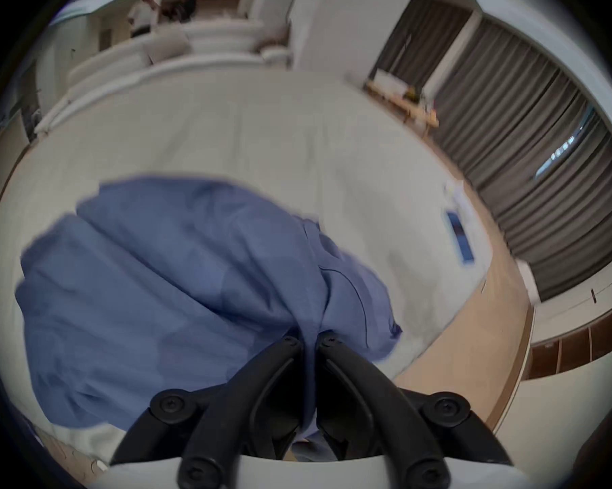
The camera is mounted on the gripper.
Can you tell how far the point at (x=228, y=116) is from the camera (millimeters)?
337 mm, roughly.
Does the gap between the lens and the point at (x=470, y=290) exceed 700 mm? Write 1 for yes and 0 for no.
0
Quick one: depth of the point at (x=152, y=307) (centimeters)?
About 13.9 cm from the camera.
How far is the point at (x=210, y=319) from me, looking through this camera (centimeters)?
The point at (x=210, y=319) sits about 14.6 cm away.
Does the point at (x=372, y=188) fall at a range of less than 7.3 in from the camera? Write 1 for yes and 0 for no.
0
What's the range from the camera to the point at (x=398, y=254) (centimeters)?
Approximately 28.0 cm.
